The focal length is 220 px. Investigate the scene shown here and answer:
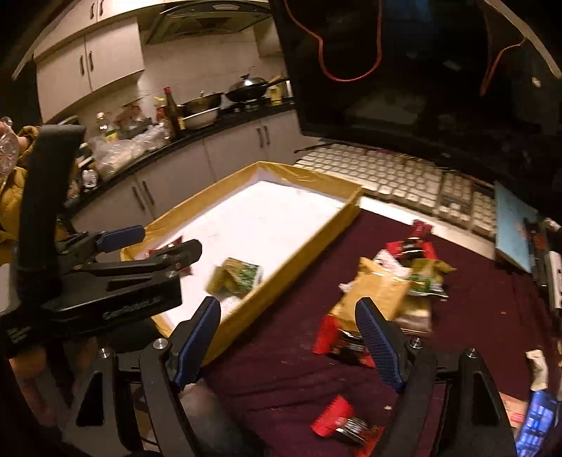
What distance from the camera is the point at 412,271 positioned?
0.201m

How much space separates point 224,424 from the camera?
123 millimetres

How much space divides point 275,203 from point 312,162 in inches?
5.05

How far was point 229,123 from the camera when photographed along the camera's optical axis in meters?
1.003

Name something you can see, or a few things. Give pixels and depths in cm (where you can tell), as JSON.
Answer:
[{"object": "green packet", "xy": [239, 277], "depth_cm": 21.4}, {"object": "red snack packet", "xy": [174, 243]}, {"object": "lone red packet", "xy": [344, 422], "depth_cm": 11.0}, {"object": "keyboard", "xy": [403, 175], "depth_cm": 32.9}, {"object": "blue book", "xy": [513, 229]}, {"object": "dark monitor", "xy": [403, 70]}]

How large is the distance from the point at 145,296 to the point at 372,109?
1.500ft

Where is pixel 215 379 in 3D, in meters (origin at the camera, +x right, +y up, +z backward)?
(-0.062, -0.123, -0.159)

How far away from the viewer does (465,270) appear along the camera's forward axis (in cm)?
20.5

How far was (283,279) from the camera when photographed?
0.211m

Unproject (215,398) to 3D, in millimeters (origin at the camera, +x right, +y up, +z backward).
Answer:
(-60, -134, -144)

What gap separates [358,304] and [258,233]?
0.217 meters

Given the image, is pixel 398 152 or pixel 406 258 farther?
pixel 398 152

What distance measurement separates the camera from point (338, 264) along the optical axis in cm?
24.9

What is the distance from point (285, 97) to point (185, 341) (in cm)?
200.1

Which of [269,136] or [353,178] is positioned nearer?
[353,178]

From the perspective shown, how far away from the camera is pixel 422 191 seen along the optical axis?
299 millimetres

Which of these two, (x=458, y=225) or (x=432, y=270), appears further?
(x=458, y=225)

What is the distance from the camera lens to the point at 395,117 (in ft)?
1.076
